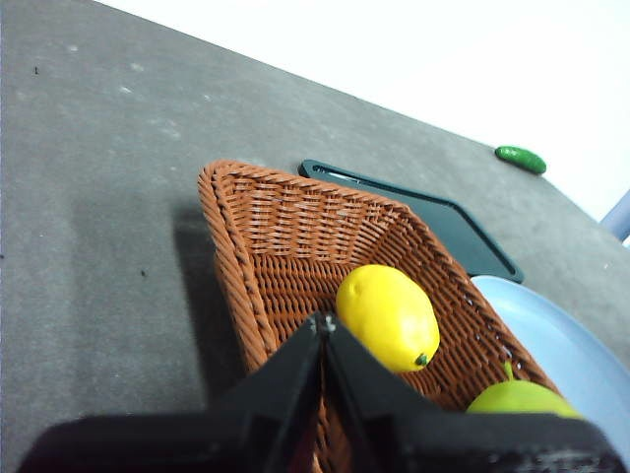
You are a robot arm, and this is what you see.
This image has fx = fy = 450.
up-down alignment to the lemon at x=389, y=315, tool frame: 58 mm down
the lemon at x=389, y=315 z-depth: 252 mm
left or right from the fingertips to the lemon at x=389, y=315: right
